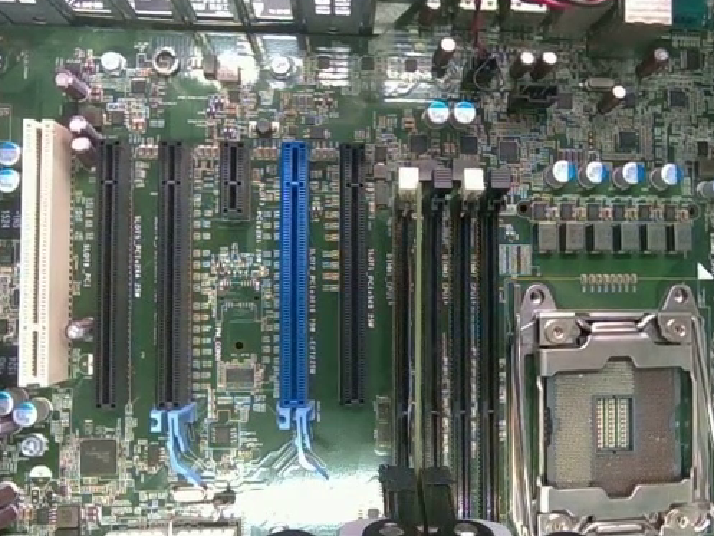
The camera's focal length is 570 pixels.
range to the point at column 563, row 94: 21.2 cm.
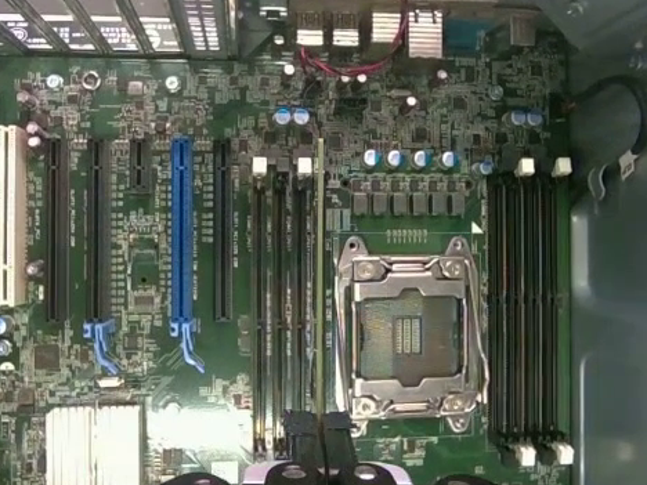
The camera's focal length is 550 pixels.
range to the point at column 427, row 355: 28.8 cm.
